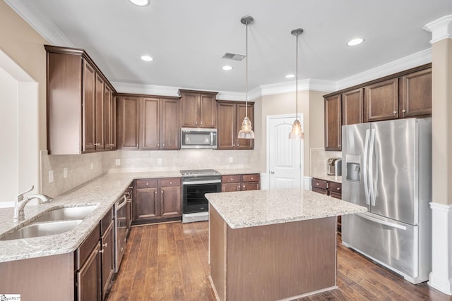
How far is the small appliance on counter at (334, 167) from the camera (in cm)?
387.6
